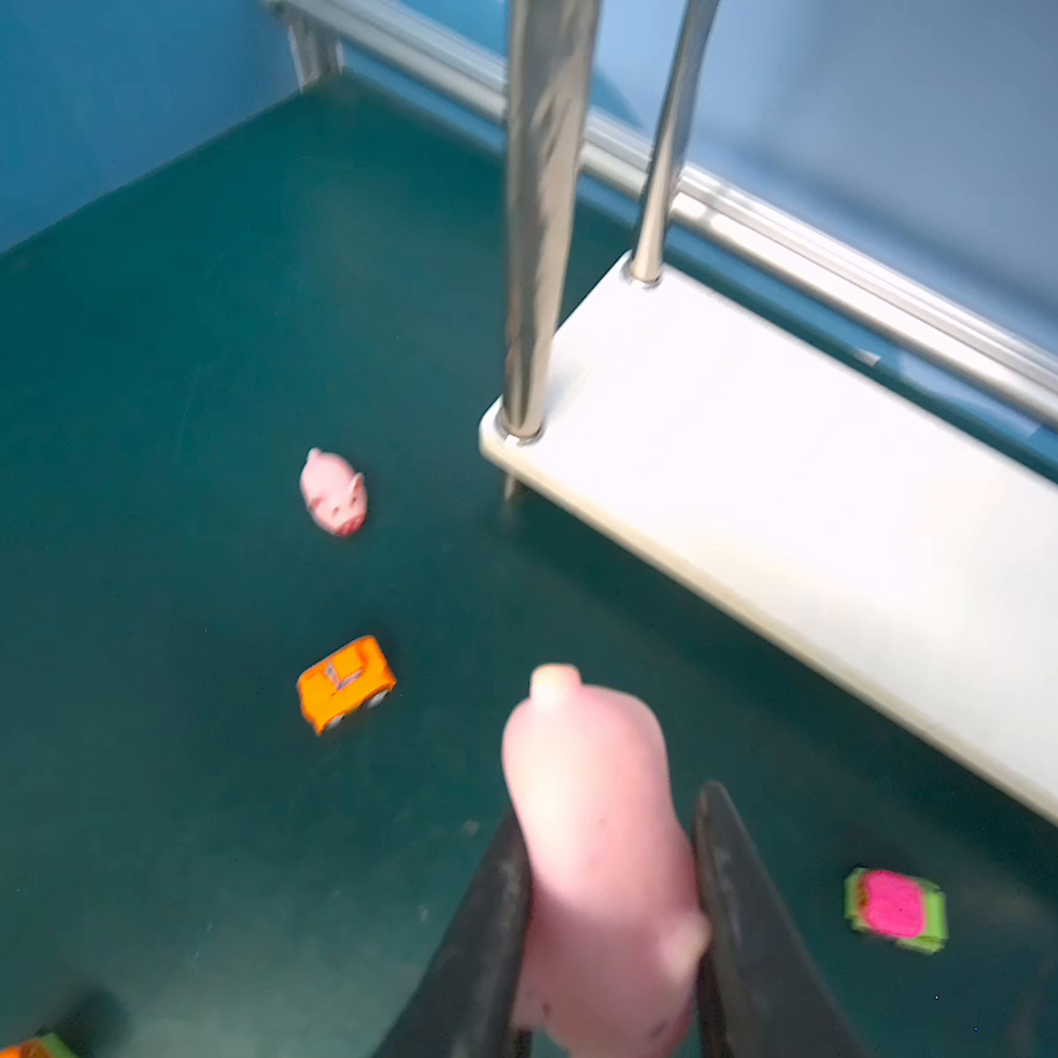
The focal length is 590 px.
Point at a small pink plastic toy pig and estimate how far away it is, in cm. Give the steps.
Location: (620, 931)
Endpoints: (530, 864), (692, 857)
Span in pixels = sqrt((692 - 530)**2 + (864 - 857)**2) = 162 px
Real span ~ 2.2 cm
Distance = focal length * real span / span in pixels = 590 * 2.2 / 162 = 8.0 cm
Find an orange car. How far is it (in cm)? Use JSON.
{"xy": [349, 681], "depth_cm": 31.2}
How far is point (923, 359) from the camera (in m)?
0.486
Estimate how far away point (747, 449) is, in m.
0.381
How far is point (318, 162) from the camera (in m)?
0.549
